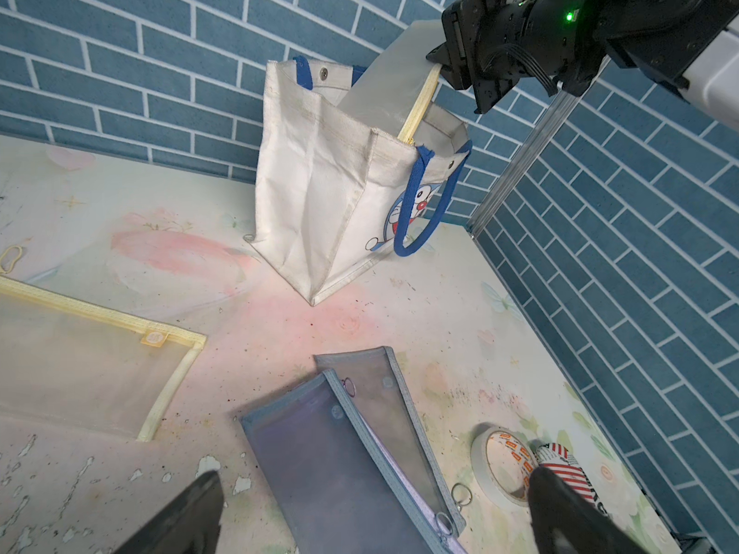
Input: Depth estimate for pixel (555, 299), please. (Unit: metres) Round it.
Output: 0.71 metres.
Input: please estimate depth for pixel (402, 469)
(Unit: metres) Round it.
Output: 0.36 metres.
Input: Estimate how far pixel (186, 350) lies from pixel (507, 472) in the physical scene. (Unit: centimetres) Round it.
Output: 43 centimetres.
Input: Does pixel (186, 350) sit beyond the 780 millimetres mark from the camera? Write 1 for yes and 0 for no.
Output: 0
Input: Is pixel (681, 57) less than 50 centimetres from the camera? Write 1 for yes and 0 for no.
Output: 1
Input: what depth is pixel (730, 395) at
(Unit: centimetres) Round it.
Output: 46 centimetres.
